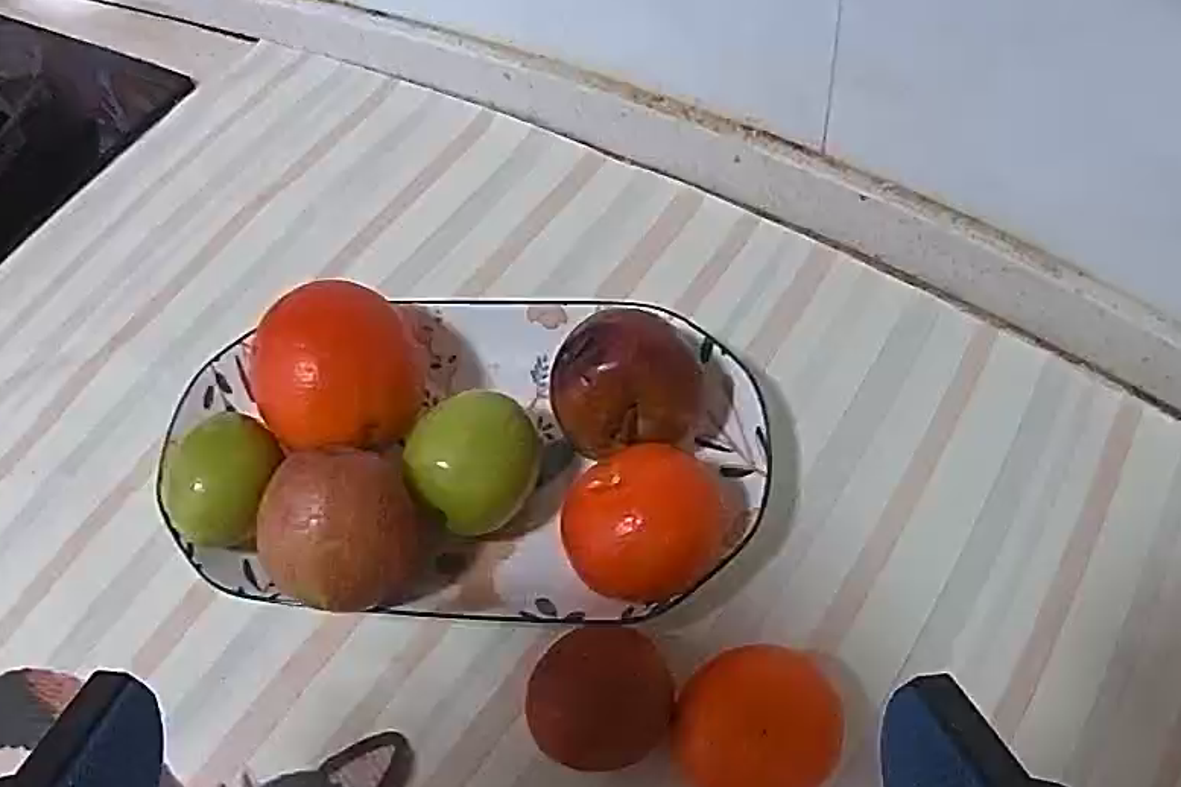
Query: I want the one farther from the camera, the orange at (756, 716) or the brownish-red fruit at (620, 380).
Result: brownish-red fruit
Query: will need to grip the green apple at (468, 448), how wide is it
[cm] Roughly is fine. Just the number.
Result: 5
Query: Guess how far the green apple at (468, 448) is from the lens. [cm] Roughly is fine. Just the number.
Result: 37
